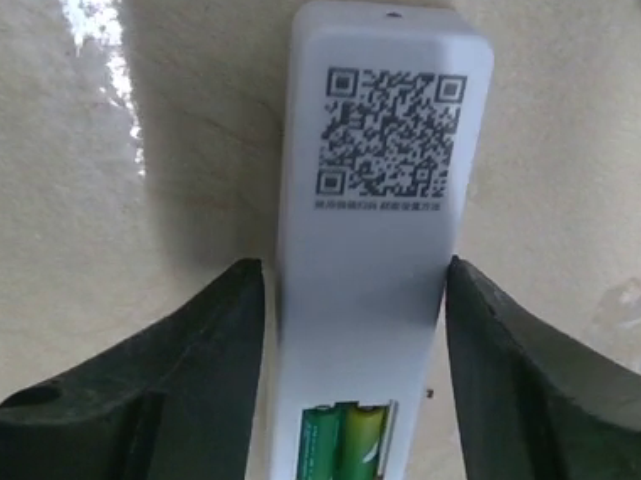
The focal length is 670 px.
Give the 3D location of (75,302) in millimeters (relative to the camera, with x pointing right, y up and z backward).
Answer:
(-57, -14, -159)

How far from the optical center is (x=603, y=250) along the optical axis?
0.168 m

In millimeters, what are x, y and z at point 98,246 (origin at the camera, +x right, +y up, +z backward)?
(-49, -1, -151)

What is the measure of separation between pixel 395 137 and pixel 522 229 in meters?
0.058

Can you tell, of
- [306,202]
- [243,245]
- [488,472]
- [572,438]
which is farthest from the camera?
[243,245]

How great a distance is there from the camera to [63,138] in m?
0.135

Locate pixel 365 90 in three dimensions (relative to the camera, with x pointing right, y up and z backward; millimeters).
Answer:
(8, 26, -113)

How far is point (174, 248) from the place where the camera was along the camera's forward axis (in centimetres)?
15.3

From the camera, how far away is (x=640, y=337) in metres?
0.188

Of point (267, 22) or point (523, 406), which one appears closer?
point (523, 406)

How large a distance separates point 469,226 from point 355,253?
4.0 cm

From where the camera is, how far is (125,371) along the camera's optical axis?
8.6cm

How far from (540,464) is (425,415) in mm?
127

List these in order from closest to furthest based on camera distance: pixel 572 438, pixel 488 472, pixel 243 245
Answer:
1. pixel 572 438
2. pixel 488 472
3. pixel 243 245

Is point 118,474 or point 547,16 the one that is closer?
point 118,474

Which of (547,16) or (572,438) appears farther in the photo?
(547,16)

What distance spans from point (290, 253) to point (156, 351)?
1.68 inches

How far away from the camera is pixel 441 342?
0.180 meters

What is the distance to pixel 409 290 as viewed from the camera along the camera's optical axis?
5.51 inches

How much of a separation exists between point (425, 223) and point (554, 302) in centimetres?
6.5

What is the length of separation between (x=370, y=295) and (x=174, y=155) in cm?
5.0

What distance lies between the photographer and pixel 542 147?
0.148 meters

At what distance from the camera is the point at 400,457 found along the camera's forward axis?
0.571 feet
